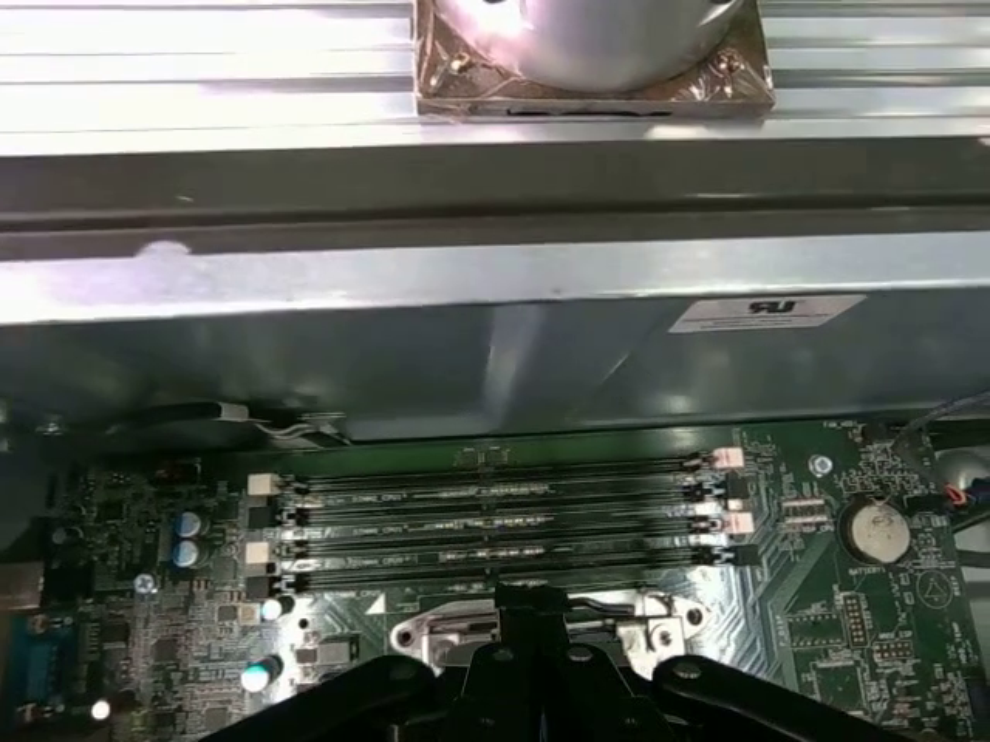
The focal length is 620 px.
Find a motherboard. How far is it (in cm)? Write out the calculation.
Location: (218, 583)
Edge pixels: (45, 582), (961, 581)
Size in pixels = sqrt((961 - 45)**2 + (582 - 581)**2) = 916 px
Real size ~ 29.6 cm
Distance = focal length * real size / size in pixels = 620 * 29.6 / 916 = 20.0 cm
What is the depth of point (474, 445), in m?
0.213
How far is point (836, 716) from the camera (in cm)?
9.1
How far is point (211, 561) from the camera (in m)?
0.201
